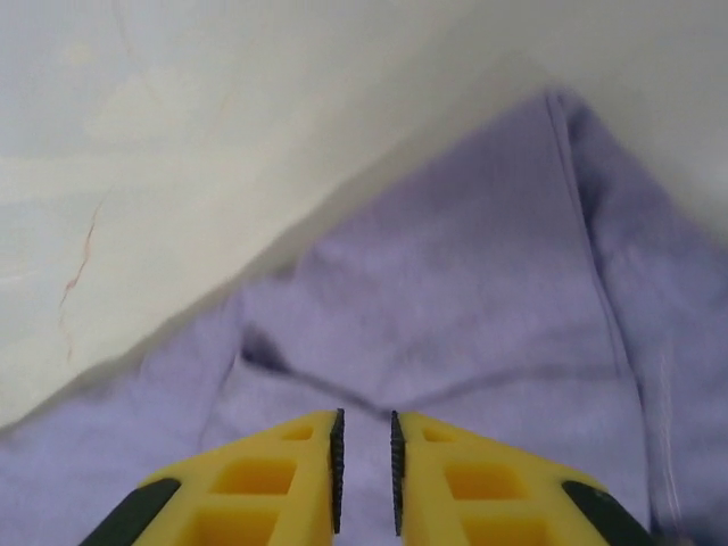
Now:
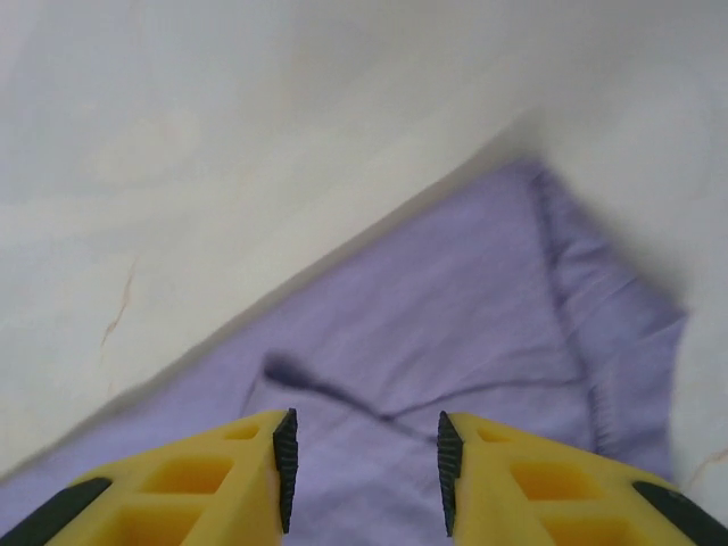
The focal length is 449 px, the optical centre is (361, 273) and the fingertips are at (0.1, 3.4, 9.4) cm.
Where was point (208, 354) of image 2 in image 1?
[178, 332]
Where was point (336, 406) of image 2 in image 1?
[323, 399]
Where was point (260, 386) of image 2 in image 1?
[238, 372]
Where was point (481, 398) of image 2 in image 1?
[500, 393]
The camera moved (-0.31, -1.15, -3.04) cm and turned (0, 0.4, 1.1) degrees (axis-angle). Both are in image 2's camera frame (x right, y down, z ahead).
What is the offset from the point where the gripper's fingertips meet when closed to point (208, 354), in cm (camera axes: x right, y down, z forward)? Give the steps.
In image 1: (178, 332)
Lens distortion: small
With the camera's turn undone = (178, 332) rotated by (0, -0.4, -1.1) degrees = (176, 336)
Parallax in x = 176 - 208 = -32 px
Pixels from centre = 176 - 361 = -185 px
Depth = (focal length × move right - pixels from centre × move ahead) / parallax = (449 × (-0.31) - (-185) × (-3.04)) / (-32) = (-139.19 - 562.4) / (-32) = -701.59 / (-32) = 21.9 cm
Right of the camera = (x - centre x) × depth / focal length = (208 - 361) × 21.9 / 449 = -7.5 cm
Down from the camera = (y - centre y) × depth / focal length = (354 - 273) × 21.9 / 449 = 4.0 cm
From the fingertips = (right, down, depth) - fingertips = (-7.5, 4.0, 21.9) - (0.1, 3.4, 9.4) = (-7.6, 0.6, 12.5) cm
Between the fingers? no
